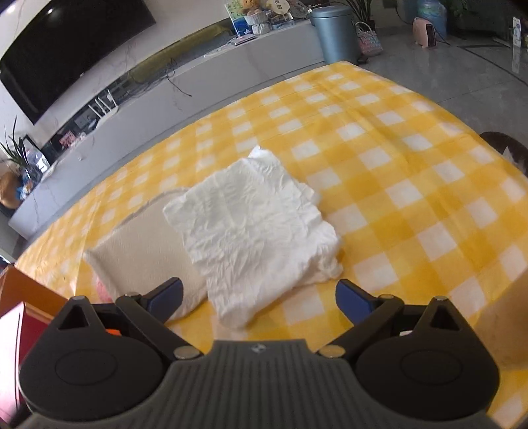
1. Find the true width of the white cloth near 255,234. (Unit: centimetres) Leave out the unit.
10.4
2. How far back from the lens is the yellow checked cloth near 428,210? (Unit: centimetres) Leave out the unit.
17.6
3. How far does the white cloth near 255,234 lie from the point of view of this shot? (Unit: centimetres) Leave out the unit.
19.9
